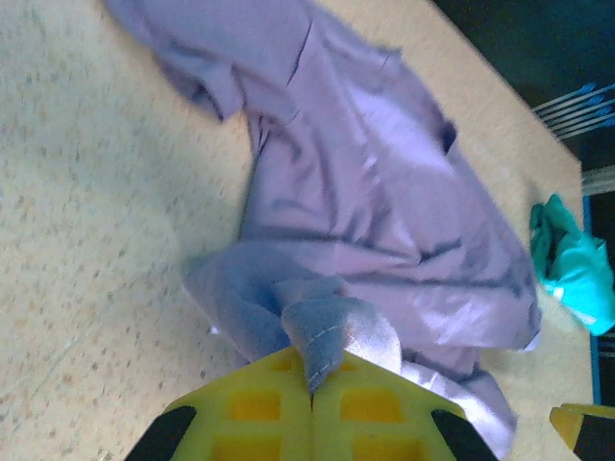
What's the camera's distance to the spot at [601, 234]? A rough figure will do.
78 centimetres
how far away is the spot at [411, 157] from the camera in this shot
A rough figure will do.
40 centimetres
depth check: the spot at [534, 156] vs the spot at [469, 346], which is farther
the spot at [534, 156]
which is nearer, the spot at [562, 443] or the spot at [565, 102]
the spot at [562, 443]
